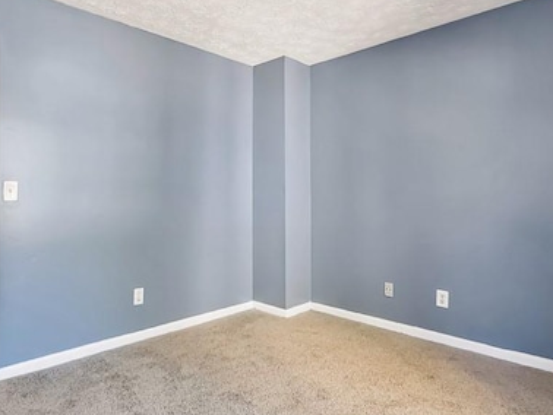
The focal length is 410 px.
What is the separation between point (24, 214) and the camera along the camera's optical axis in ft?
7.61

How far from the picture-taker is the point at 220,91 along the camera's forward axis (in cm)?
360

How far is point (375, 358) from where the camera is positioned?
2888mm

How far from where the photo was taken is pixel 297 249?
3.84m

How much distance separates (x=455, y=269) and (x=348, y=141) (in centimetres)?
134

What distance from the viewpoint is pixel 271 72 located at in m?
3.79

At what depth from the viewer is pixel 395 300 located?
11.5 ft

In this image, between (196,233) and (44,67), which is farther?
(196,233)

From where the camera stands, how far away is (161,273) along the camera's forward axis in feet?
10.4

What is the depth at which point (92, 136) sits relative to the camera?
266 cm

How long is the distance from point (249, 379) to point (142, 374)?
647 mm

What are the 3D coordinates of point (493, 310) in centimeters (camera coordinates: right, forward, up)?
(144, 304, -69)

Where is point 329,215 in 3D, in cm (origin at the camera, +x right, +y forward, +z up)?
(46, 387, -7)

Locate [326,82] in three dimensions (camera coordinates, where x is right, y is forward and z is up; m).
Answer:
(0.44, 3.86, 1.17)

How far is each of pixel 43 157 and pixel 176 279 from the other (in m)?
1.42

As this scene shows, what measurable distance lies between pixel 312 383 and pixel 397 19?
2.52 metres

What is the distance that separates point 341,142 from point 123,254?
213cm

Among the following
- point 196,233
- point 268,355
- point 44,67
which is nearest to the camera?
point 44,67

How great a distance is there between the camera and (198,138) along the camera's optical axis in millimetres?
3401

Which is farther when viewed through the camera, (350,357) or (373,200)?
(373,200)

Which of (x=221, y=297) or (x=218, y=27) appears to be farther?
(x=221, y=297)

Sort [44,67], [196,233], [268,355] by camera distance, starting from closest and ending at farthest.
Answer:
[44,67] < [268,355] < [196,233]

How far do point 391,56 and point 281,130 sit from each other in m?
1.07
